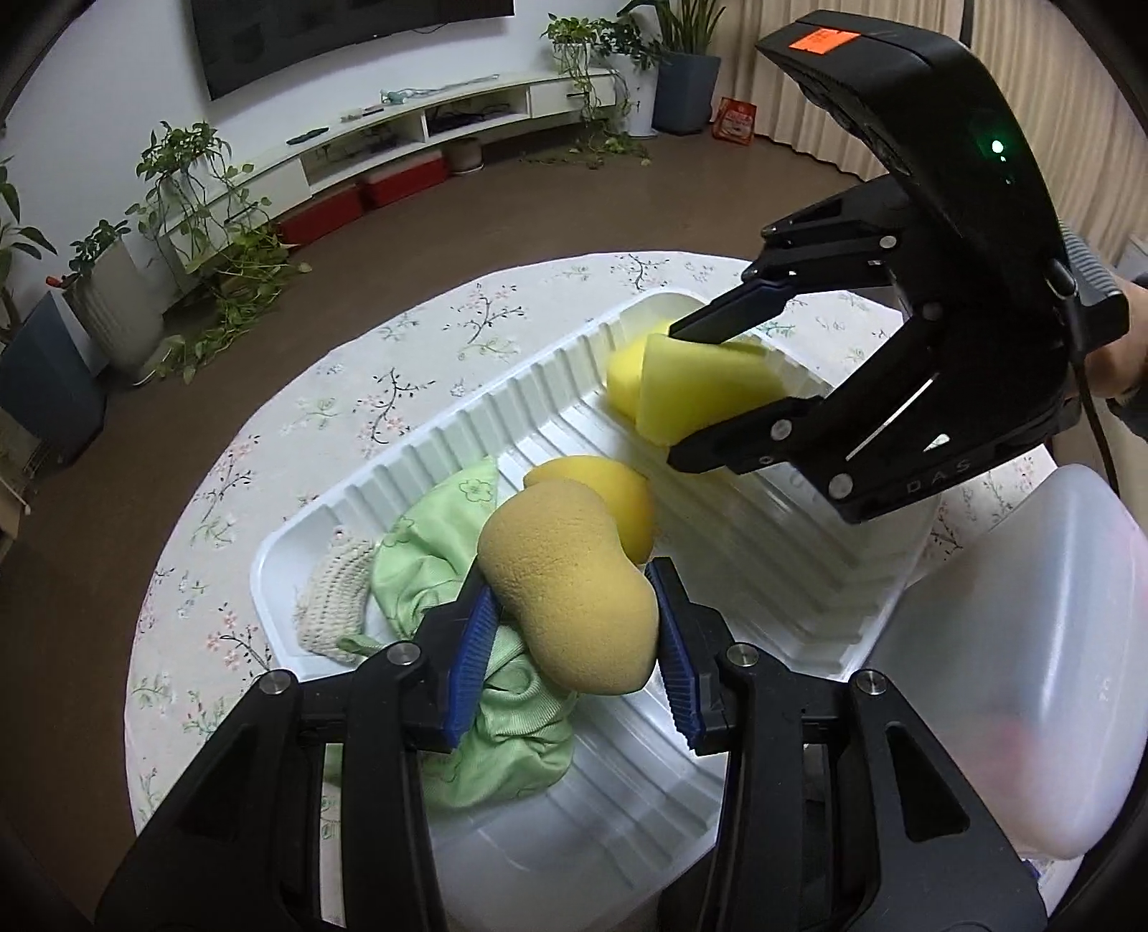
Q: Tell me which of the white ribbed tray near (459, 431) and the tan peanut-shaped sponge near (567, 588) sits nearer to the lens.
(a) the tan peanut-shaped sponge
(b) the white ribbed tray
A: (a) the tan peanut-shaped sponge
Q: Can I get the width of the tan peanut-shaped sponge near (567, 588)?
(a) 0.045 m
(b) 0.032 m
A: (b) 0.032 m
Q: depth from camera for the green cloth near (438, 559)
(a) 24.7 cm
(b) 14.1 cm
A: (b) 14.1 cm
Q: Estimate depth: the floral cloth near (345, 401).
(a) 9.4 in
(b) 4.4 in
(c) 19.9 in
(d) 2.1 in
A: (a) 9.4 in
